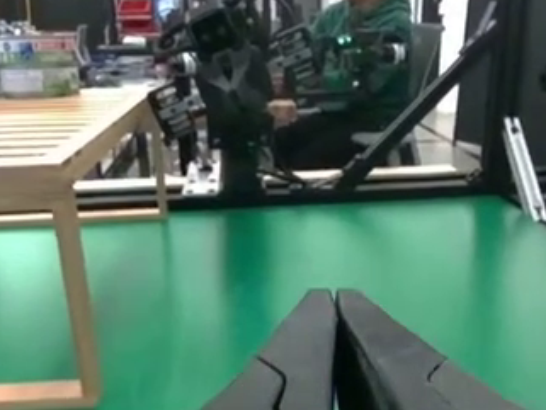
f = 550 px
I want to know how far the point at (351, 189) is from the camera.
Answer: 724mm from the camera.
what is distance of the point at (39, 174) to the camera
Answer: Depth: 318mm.
Give me the range from the camera to the point at (388, 400).
Answer: It's roughly 67mm from the lens.
The point at (176, 80) — depth?
Answer: 587mm or so.
What's the distance to the point at (99, 140) from the camera position?
Answer: About 397mm from the camera.
